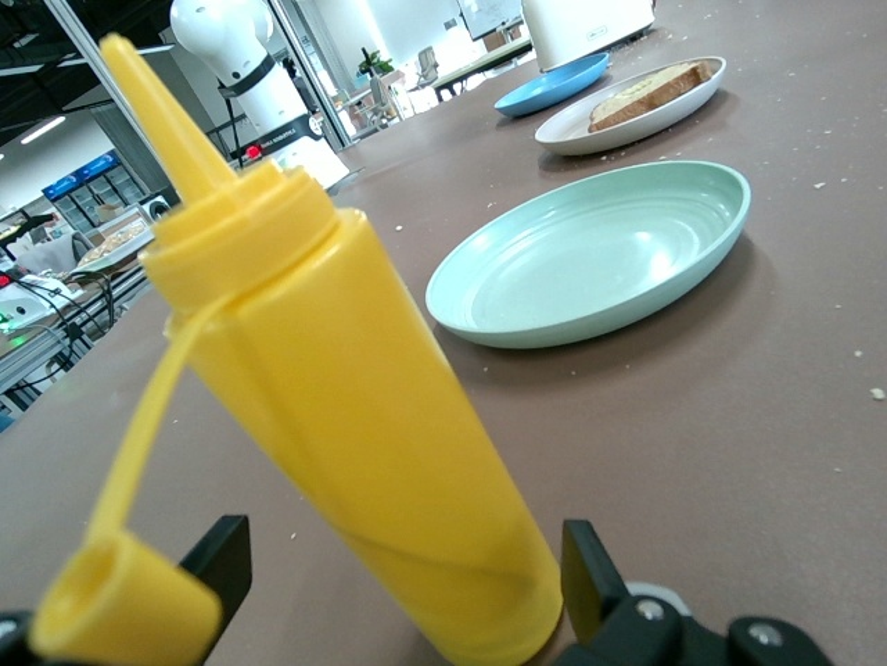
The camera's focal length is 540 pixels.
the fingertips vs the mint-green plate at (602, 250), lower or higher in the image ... lower
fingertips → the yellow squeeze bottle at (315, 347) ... 3.6 in
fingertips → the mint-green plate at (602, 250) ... 9.5 in
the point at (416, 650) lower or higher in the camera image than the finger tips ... lower
